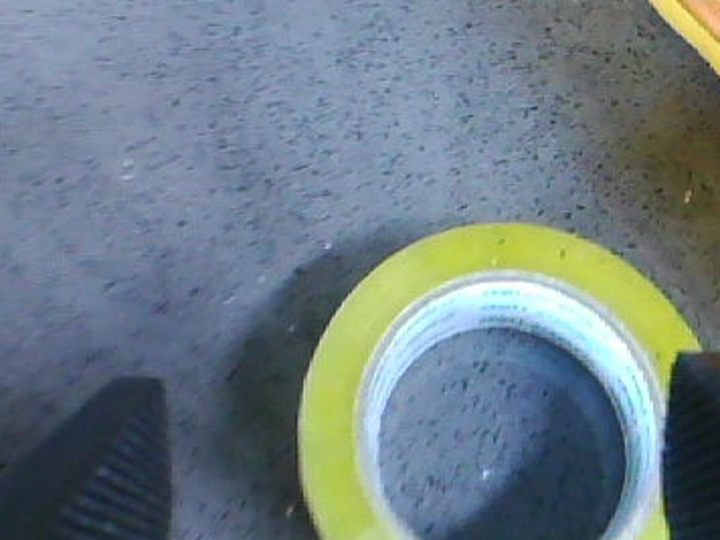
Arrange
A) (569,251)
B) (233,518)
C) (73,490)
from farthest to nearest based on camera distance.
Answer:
(233,518)
(569,251)
(73,490)

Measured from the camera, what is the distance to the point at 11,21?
385 millimetres

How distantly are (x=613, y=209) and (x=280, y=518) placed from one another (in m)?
0.15

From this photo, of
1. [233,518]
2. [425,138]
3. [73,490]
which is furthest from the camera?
[425,138]

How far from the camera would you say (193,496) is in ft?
1.05

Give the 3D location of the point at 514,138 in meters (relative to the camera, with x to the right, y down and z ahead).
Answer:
(0.054, -0.046, 0.341)

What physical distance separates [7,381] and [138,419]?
25.0 centimetres

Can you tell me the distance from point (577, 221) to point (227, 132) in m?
0.13

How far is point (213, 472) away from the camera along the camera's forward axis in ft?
1.06

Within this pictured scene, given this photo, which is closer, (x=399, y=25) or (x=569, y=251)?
(x=569, y=251)

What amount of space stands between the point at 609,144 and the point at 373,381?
0.412 feet

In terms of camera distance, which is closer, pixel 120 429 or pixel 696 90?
pixel 120 429

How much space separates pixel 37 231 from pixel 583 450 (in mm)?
199

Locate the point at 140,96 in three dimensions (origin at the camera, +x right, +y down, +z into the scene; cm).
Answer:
(-8.0, -6.4, 36.7)

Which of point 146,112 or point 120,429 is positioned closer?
point 120,429

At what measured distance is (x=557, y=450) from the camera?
0.31m

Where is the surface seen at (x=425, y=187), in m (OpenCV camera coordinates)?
(0.023, -0.029, 0.341)

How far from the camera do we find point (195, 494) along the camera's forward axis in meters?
0.32

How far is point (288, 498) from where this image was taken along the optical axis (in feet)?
1.04

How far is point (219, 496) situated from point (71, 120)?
147mm

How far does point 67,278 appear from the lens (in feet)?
1.14

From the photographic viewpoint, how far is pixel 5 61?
380mm

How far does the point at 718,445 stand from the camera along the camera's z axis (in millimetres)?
99
